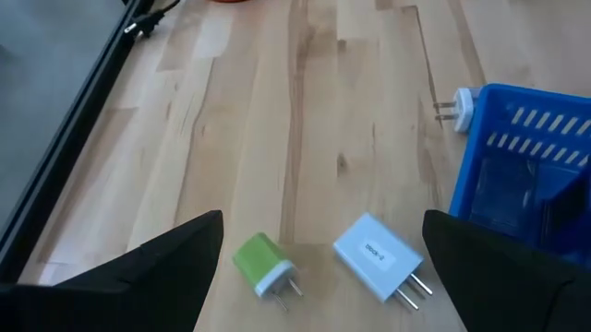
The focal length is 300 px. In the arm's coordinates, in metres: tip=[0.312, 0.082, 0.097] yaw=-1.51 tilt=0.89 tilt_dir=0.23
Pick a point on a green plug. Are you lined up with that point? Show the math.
Green plug: at (263, 264)
Going straight down, the gripper lands at: (347, 276)
Offset right in the image ≈ -0.052 m
Offset up in the image ≈ 0.005 m
Image right, in the arm's axes = (cos(yaw), sin(yaw)) = (cos(-1.51), sin(-1.51)) = (0.061, -0.998)
Image up, in the arm's axes = (-sin(yaw), cos(yaw)) = (0.998, 0.061)
Move = offset right × image right + offset up × image up = -0.052 × (0.061, -0.998) + 0.005 × (0.998, 0.061) = (0.002, 0.052) m
Target = tip + move = (0.312, 0.082) + (0.002, 0.052) = (0.314, 0.134) m
Length of the move = √(0.002² + 0.052²) = 0.052 m
Lined up (within 0.02 m)? 0.052 ≥ 0.02, so no
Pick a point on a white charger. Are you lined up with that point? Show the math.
White charger: at (376, 254)
Going straight down, the gripper lands at: (347, 276)
Offset right in the image ≈ 0.021 m
Offset up in the image ≈ 0.009 m
Image right, in the arm's axes = (cos(yaw), sin(yaw)) = (cos(-1.51), sin(-1.51)) = (0.061, -0.998)
Image up, in the arm's axes = (-sin(yaw), cos(yaw)) = (0.998, 0.061)
Move = offset right × image right + offset up × image up = 0.021 × (0.061, -0.998) + 0.009 × (0.998, 0.061) = (0.010, -0.020) m
Target = tip + move = (0.312, 0.082) + (0.010, -0.020) = (0.322, 0.062) m
Length of the move = √(0.010² + (-0.020)²) = 0.022 m
Lined up (within 0.02 m)? 0.022 ≥ 0.02, so no
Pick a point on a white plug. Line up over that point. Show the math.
White plug: at (463, 106)
Going straight down, the gripper lands at: (347, 276)
Offset right in the image ≈ 0.098 m
Offset up in the image ≈ 0.114 m
Image right, in the arm's axes = (cos(yaw), sin(yaw)) = (cos(-1.51), sin(-1.51)) = (0.061, -0.998)
Image up, in the arm's axes = (-sin(yaw), cos(yaw)) = (0.998, 0.061)
Move = offset right × image right + offset up × image up = 0.098 × (0.061, -0.998) + 0.114 × (0.998, 0.061) = (0.120, -0.091) m
Target = tip + move = (0.312, 0.082) + (0.120, -0.091) = (0.432, -0.009) m
Length of the move = √(0.120² + (-0.091)²) = 0.151 m
Lined up already (within 0.02 m)? 0.151 ≥ 0.02, so no
